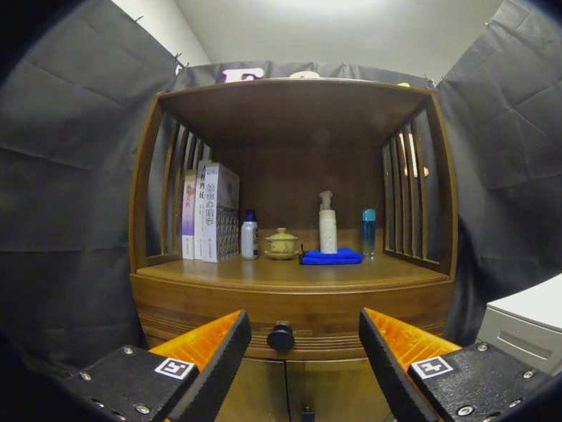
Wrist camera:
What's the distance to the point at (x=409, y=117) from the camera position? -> 43.7 cm.
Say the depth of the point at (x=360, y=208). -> 66.0 cm.
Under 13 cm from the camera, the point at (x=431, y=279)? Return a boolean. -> False
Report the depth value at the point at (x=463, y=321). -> 81.9 cm.
